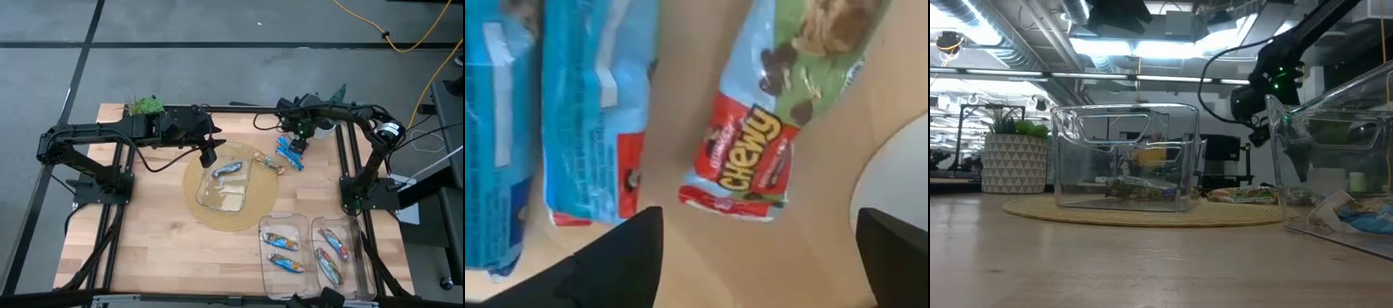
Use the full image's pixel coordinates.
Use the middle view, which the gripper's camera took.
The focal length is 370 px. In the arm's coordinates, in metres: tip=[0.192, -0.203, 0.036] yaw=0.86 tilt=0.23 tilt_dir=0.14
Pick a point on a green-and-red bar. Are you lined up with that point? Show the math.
Green-and-red bar: pixel (795, 89)
Going straight down, the gripper lands at: (734, 180)
Error right in the image ≈ 0.017 m
Error up in the image ≈ 0.033 m
Image right, in the arm's axes = (cos(yaw), sin(yaw)) = (cos(0.86), sin(0.86)) = (0.652, 0.758)
Image up, in the arm's axes = (-sin(yaw), cos(yaw)) = (-0.758, 0.652)
Move = error right × image right + error up × image up = 0.017 × (0.652, 0.758) + 0.033 × (-0.758, 0.652) = (-0.014, 0.034) m
Goal = tip + move = (0.192, -0.203) + (-0.014, 0.034) = (0.178, -0.169) m
Length of the move = √((-0.014)² + 0.034²) = 0.037 m
Lined up (within 0.02 m)? 0.037 ≥ 0.02, so no
